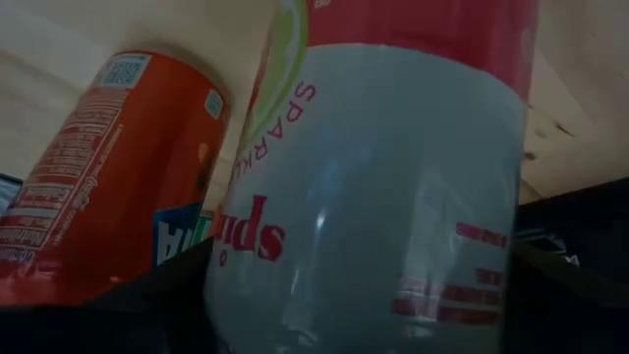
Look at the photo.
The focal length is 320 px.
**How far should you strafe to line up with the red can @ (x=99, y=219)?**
8.6 centimetres left

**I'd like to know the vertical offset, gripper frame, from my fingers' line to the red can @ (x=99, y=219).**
0.4 centimetres up

